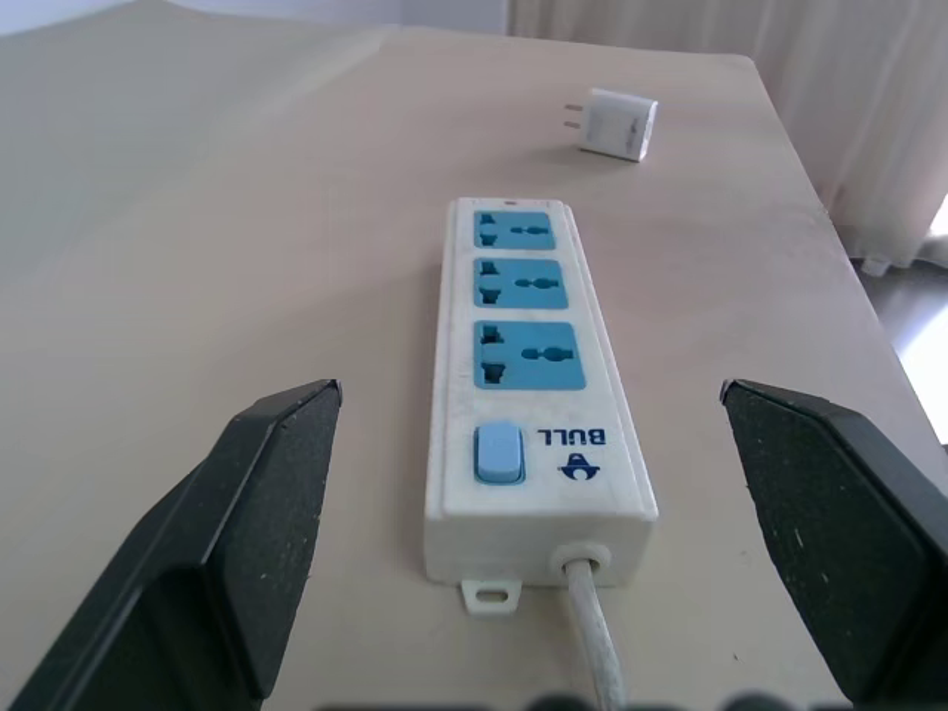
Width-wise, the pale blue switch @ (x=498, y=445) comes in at 12 millimetres.
